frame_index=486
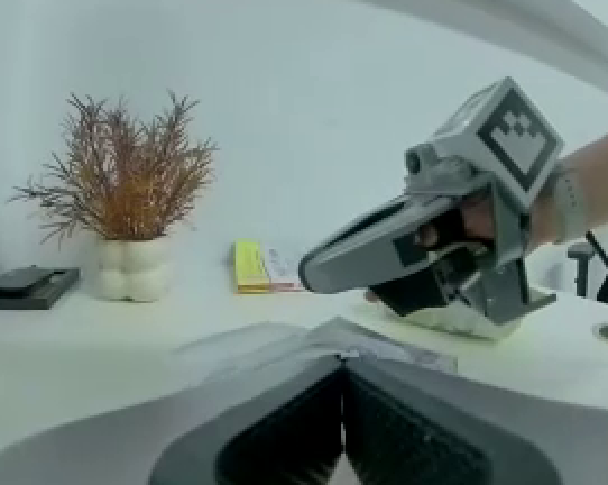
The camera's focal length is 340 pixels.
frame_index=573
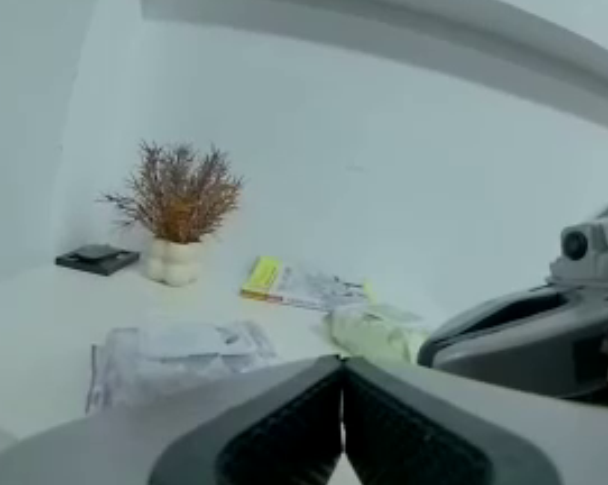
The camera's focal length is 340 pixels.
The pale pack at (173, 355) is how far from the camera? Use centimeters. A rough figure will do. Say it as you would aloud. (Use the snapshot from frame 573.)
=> twenty-seven centimetres
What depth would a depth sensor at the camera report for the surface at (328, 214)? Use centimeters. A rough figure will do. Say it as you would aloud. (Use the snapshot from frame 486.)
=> seventy centimetres
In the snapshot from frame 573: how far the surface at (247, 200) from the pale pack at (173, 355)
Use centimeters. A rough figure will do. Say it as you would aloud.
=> fifty-five centimetres
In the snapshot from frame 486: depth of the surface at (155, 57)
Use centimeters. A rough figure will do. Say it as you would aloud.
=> fifty-four centimetres
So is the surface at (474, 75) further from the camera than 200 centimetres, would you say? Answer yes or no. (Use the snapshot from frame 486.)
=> no
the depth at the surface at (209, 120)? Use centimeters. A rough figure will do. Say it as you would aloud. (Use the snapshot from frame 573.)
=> seventy-five centimetres
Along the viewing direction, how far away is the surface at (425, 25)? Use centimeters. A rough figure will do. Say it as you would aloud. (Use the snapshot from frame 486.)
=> sixty-seven centimetres
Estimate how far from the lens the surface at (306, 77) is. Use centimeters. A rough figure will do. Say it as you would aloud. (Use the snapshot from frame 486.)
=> sixty-two centimetres
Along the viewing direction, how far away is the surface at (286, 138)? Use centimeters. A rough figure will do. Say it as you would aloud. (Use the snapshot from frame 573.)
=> seventy-six centimetres
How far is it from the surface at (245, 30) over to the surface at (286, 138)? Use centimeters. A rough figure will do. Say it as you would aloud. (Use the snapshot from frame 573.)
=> twenty-eight centimetres
